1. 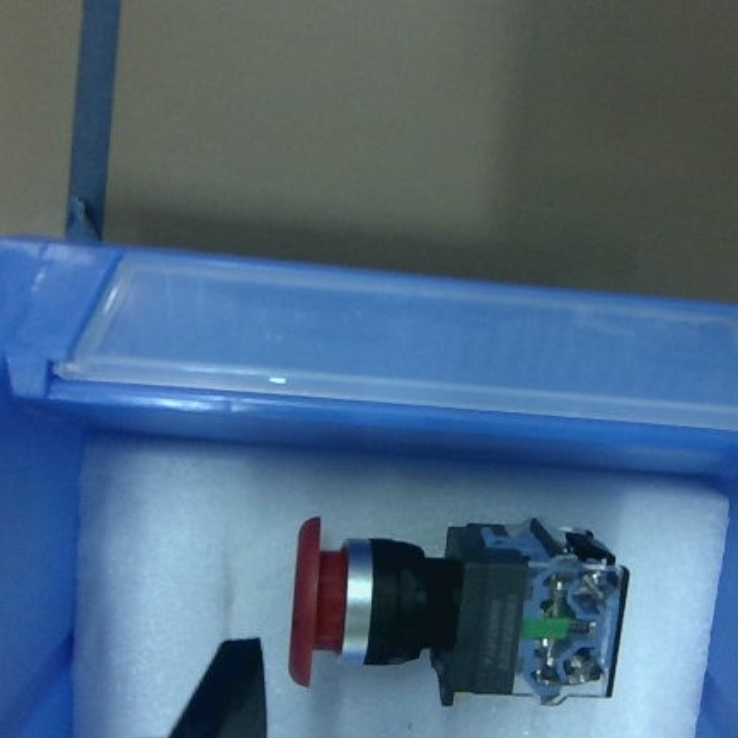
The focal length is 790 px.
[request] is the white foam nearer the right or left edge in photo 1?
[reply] left
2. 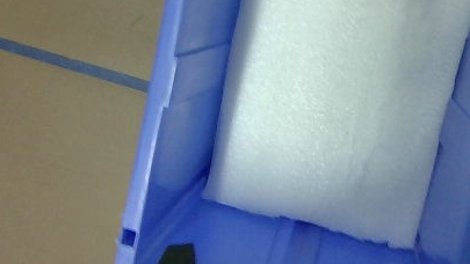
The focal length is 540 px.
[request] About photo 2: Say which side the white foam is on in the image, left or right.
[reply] right
